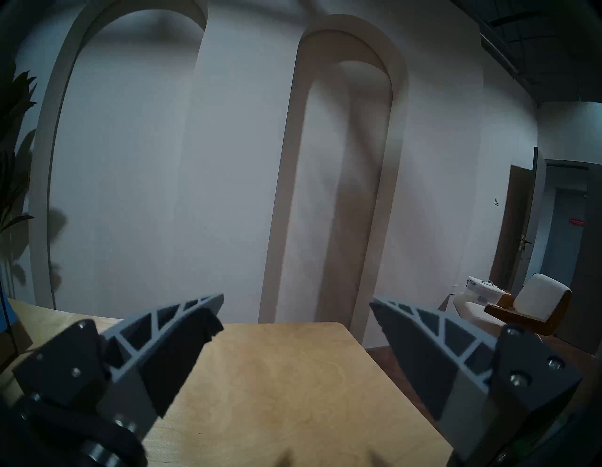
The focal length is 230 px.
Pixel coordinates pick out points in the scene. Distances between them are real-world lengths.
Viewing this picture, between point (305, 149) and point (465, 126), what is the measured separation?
132.9 centimetres

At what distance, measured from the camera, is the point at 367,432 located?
0.241 metres

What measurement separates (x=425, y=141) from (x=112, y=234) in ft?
6.787

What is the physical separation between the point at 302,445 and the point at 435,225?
1.810 meters

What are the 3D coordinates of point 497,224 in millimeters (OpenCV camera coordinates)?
(2252, -95, 2284)

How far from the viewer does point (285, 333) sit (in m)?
0.433

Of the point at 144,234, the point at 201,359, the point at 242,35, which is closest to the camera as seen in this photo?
the point at 201,359

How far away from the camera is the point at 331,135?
148.5 cm

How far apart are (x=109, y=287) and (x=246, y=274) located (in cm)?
83.4

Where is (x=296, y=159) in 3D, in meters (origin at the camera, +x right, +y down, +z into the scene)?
(-0.006, -0.465, 1.441)

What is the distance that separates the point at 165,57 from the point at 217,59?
14.17 inches

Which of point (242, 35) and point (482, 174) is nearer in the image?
point (242, 35)

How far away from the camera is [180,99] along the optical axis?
1.156m

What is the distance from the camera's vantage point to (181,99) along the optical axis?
1.157 metres

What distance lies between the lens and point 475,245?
2195 millimetres

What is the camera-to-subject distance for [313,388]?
0.308 m

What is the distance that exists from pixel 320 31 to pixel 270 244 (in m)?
1.448

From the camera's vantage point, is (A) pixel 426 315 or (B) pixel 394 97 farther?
(B) pixel 394 97

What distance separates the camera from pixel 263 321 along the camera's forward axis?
1.583 meters

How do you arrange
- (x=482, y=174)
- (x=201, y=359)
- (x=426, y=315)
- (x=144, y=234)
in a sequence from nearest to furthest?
1. (x=426, y=315)
2. (x=201, y=359)
3. (x=144, y=234)
4. (x=482, y=174)

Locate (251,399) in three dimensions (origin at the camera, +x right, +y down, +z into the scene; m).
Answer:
(-0.060, 0.215, 0.273)

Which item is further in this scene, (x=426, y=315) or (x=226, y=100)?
(x=226, y=100)

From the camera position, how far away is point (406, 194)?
4.994ft
